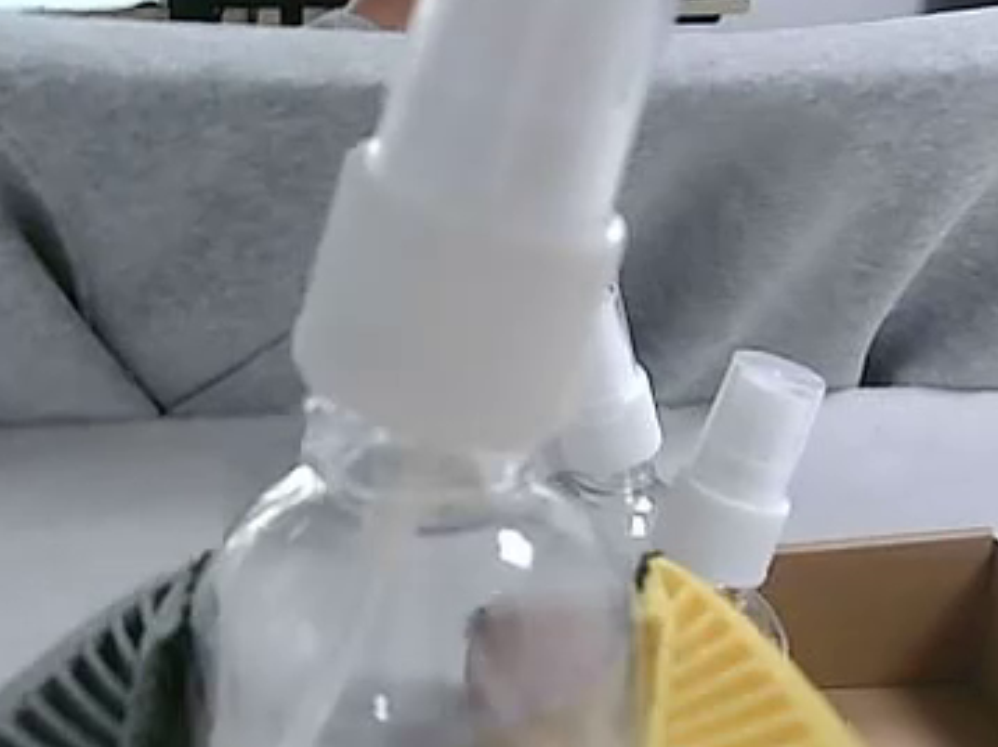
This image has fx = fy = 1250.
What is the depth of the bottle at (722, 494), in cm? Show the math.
True size ≈ 2.2 cm
Opposite edges: (671, 487), (787, 503)
Size in pixels = sqrt((787 - 671)^2 + (503 - 487)^2) = 117 px
Distance = focal length * true size / size in pixels = 1250 * 2.2 / 117 = 23.5 cm
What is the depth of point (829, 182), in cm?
40.1
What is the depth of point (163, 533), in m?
0.448
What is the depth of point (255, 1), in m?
1.115
